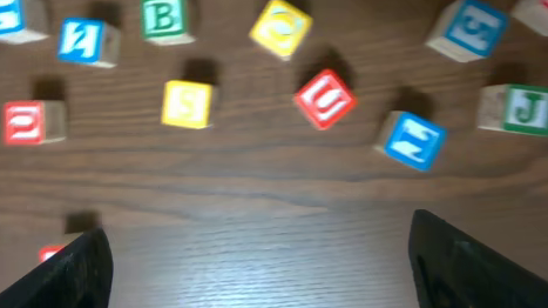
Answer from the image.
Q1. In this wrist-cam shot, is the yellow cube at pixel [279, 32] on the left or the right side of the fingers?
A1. Pretty sure it's right.

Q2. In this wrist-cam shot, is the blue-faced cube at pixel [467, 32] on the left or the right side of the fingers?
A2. Pretty sure it's right.

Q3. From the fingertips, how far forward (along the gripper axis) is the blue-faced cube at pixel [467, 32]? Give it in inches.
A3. Estimated 6.7 inches.

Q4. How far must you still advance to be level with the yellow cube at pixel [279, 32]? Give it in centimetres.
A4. Looks like 18.2 centimetres.

